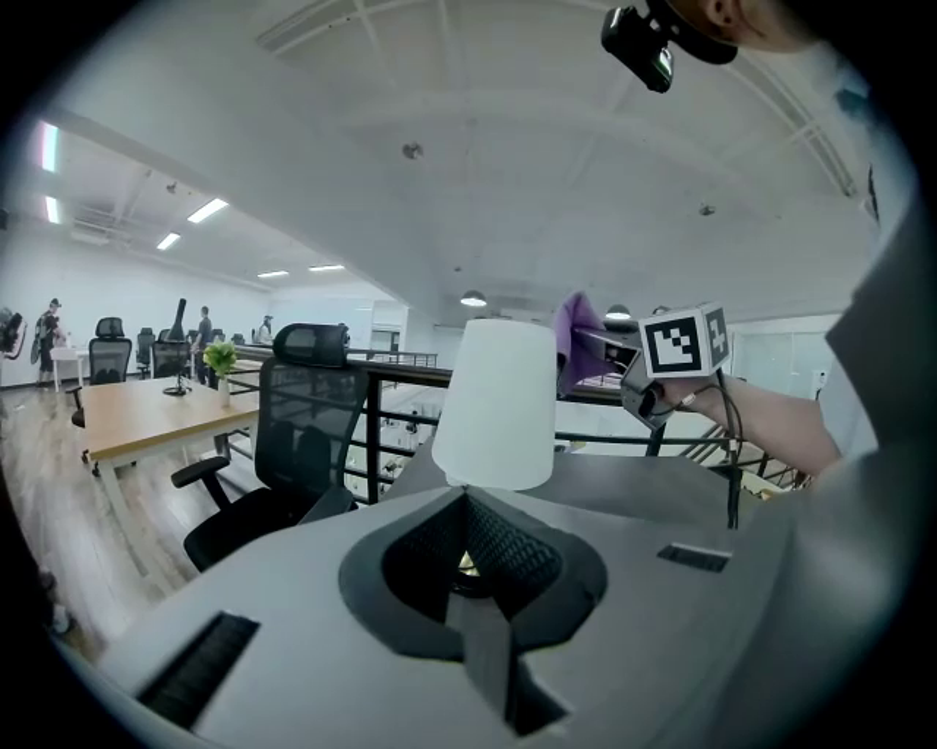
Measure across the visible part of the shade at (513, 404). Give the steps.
Actual span ≈ 12.6 cm
Edges: (445, 398), (555, 409)
Span in the image = √((555 − 445)² + (409 − 398)²) = 111 px
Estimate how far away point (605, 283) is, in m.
4.513
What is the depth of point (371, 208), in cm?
239.4
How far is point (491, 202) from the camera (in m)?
2.789
